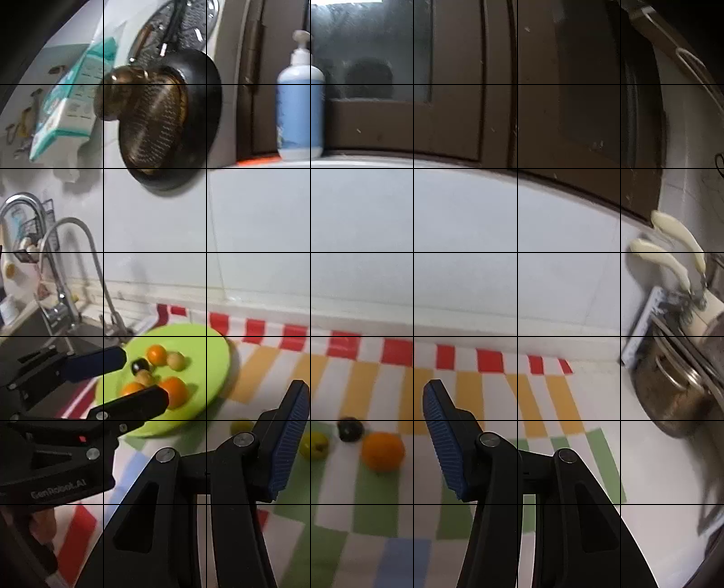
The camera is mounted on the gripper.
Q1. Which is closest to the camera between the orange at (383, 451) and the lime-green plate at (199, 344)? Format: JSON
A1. {"estimate": "orange"}

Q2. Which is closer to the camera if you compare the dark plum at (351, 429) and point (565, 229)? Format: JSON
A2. {"estimate": "dark plum at (351, 429)"}

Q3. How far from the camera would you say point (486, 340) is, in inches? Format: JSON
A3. {"estimate_in": 14.4}

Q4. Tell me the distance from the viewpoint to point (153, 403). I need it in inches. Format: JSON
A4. {"estimate_in": 4.4}

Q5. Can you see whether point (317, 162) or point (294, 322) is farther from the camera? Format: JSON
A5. {"estimate": "point (294, 322)"}

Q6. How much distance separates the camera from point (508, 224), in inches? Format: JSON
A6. {"estimate_in": 11.8}

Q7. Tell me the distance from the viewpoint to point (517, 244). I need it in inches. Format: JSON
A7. {"estimate_in": 12.2}

